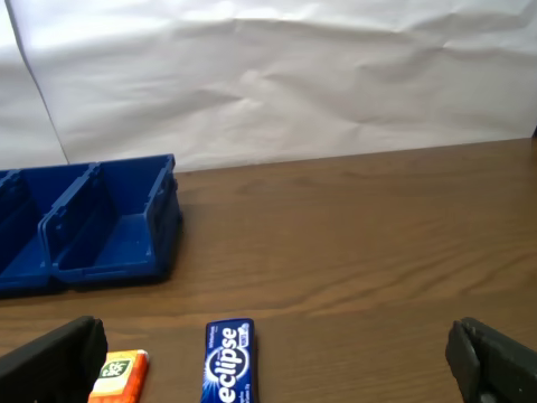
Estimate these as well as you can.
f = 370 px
(1) Exercise: find the lateral displacement from the fingertips to the blue pack.
Solution: 1.5 inches left
(2) Would moving the gripper 9 inches in its pointing direction leave it still before the blue pack? Yes or no?
Solution: no
